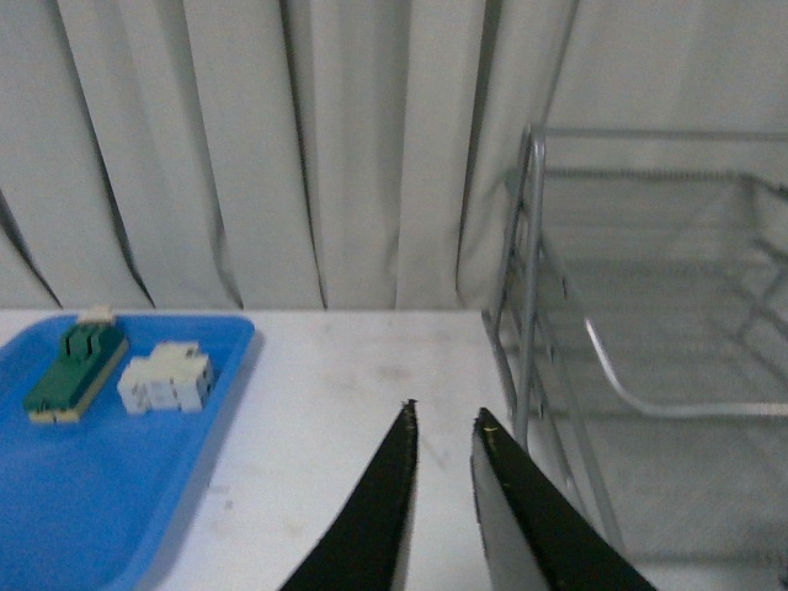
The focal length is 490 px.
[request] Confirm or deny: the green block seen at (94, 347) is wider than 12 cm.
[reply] No.
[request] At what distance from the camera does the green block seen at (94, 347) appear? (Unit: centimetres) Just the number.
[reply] 51.0
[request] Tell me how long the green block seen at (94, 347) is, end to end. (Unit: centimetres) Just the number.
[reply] 11.1
